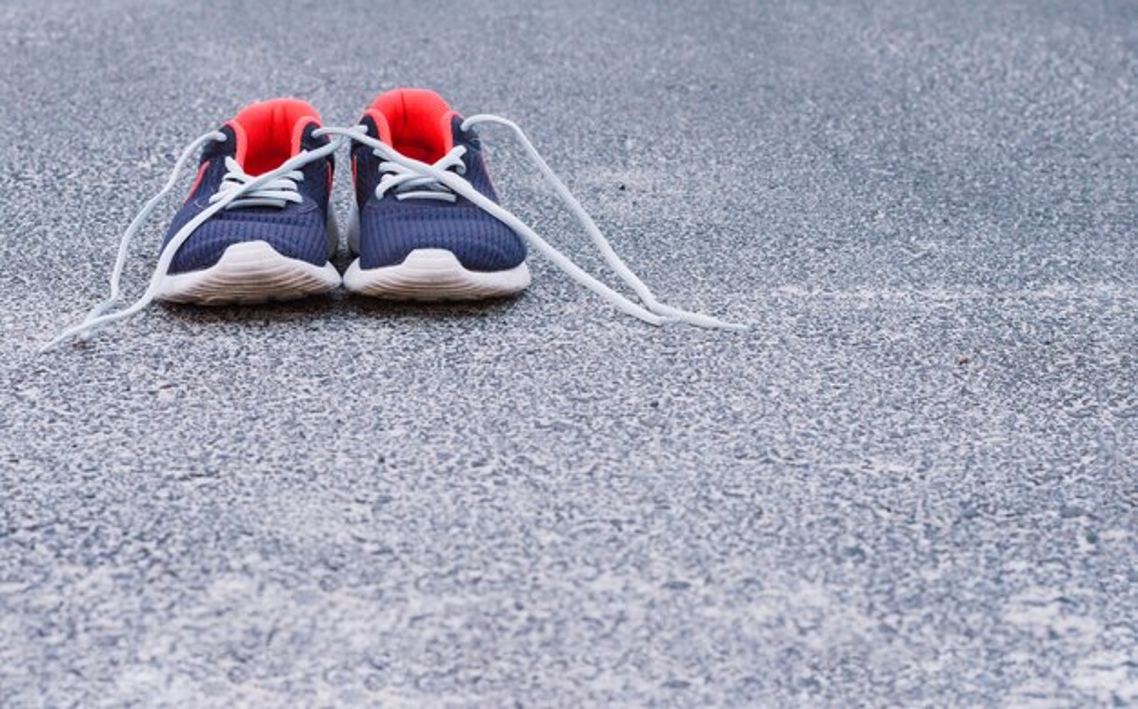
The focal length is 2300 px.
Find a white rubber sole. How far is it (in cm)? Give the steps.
Location: (435, 279)
Edges: (344, 277), (528, 280)
Apparent size = sqrt((528 - 344)^2 + (280 - 277)^2) = 184 px
Physical size ≈ 10.4 cm
Depth = focal length * physical size / apparent size = 2300 * 10.4 / 184 = 130.0 cm
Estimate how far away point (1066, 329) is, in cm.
133.7
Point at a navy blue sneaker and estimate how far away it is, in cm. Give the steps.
Location: (426, 211)
Edges: (388, 93), (457, 299)
Apparent size = sqrt((457 - 388)^2 + (299 - 93)^2) = 217 px
Physical size ≈ 12.5 cm
Depth = focal length * physical size / apparent size = 2300 * 12.5 / 217 = 132.5 cm
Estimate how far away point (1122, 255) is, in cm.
146.0
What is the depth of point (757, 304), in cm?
136.5
